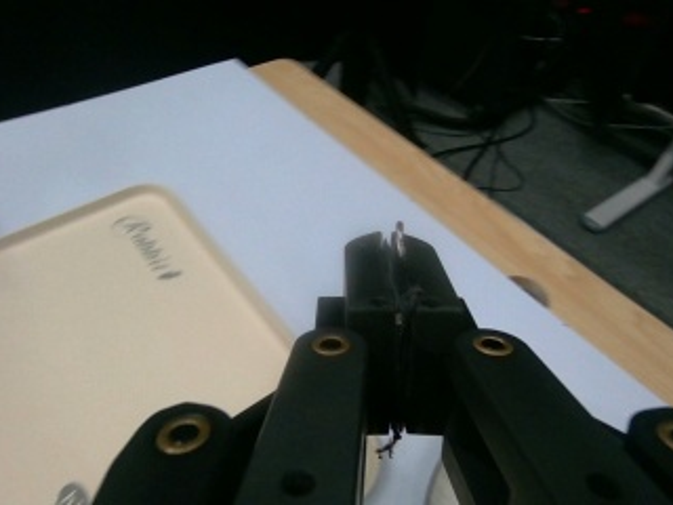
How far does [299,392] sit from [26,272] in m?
0.450

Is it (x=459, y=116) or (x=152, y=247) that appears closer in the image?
(x=152, y=247)

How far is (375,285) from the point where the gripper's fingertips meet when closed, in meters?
0.024

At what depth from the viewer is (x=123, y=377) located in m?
0.354

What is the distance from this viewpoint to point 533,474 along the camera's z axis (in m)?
0.049

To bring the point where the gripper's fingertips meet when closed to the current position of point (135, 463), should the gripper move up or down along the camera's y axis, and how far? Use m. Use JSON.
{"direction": "down", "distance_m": 0.018}

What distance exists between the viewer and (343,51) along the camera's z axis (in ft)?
5.452

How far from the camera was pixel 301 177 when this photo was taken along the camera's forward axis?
1.737 feet

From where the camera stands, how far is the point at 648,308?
1227 millimetres

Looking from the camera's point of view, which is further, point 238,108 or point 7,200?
point 238,108

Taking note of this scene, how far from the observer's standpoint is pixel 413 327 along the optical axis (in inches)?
3.10

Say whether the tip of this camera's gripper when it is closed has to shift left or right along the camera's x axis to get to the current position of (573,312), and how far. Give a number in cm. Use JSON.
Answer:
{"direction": "right", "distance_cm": 22.2}

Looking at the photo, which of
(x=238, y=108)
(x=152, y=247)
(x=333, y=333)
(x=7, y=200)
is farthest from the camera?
(x=238, y=108)

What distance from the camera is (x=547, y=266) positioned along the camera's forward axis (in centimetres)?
48.5

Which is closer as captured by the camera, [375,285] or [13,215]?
[375,285]

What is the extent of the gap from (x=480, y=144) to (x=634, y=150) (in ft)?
1.946

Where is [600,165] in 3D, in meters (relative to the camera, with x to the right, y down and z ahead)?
(0.961, -0.318, 1.647)

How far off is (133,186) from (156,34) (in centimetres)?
78.1

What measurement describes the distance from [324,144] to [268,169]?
3.39 inches

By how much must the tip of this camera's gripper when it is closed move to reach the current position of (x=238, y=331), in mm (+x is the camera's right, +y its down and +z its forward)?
(-92, 60, 275)

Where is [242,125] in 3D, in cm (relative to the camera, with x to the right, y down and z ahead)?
(-12.1, -16.5, 59.4)

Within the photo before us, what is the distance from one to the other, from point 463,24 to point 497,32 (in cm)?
13.4

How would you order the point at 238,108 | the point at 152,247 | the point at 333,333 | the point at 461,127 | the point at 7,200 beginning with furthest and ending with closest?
1. the point at 461,127
2. the point at 238,108
3. the point at 7,200
4. the point at 152,247
5. the point at 333,333

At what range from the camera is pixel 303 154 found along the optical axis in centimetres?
55.8

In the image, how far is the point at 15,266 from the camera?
16.52 inches

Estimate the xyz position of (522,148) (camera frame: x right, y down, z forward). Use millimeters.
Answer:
(695, -389, 1695)

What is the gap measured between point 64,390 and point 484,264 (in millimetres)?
382
